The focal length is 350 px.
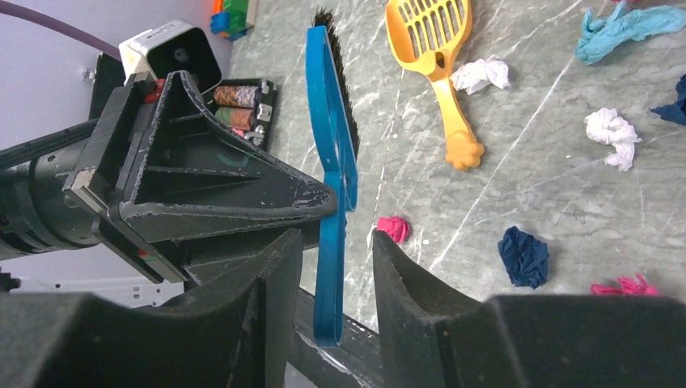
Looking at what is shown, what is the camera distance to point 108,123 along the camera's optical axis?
6.15 inches

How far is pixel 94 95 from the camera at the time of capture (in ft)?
2.14

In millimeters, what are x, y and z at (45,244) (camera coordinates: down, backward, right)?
(25, -169, -148)

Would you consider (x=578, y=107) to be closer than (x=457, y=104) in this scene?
Yes

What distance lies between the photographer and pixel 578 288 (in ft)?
1.00

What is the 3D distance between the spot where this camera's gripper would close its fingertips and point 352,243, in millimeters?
350

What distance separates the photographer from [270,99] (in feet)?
2.10

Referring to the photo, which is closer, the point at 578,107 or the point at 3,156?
the point at 3,156

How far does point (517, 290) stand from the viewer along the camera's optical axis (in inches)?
13.37

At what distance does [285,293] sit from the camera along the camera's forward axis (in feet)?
0.36

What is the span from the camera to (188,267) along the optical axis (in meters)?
0.17

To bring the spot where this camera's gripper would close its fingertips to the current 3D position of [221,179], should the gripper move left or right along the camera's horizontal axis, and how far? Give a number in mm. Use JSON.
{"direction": "left", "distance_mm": 51}

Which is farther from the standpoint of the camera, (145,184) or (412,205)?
(412,205)

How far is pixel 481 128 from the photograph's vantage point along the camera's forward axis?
0.38 meters

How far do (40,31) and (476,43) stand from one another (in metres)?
0.72

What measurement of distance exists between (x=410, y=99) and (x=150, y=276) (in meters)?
0.37

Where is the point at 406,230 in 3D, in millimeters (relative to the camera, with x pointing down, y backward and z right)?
(47, -427, 69)

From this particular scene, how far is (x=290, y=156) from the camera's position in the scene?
2.007ft

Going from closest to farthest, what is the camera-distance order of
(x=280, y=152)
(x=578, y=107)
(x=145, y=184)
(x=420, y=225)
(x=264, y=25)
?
(x=145, y=184) → (x=578, y=107) → (x=420, y=225) → (x=280, y=152) → (x=264, y=25)

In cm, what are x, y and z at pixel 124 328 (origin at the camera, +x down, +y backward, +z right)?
(1.5, -3.9, -2.5)

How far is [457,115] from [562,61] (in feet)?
0.35

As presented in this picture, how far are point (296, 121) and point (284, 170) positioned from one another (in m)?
0.47

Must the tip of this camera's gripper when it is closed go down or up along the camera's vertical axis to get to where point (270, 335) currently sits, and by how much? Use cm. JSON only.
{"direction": "down", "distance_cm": 1.9}

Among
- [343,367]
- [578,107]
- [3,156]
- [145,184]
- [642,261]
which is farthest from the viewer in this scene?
[343,367]

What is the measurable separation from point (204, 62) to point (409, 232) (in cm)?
29.5

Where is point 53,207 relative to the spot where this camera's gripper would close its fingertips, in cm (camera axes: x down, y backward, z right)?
(-1.2, -0.9, -12.9)

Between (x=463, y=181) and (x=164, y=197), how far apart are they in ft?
1.04
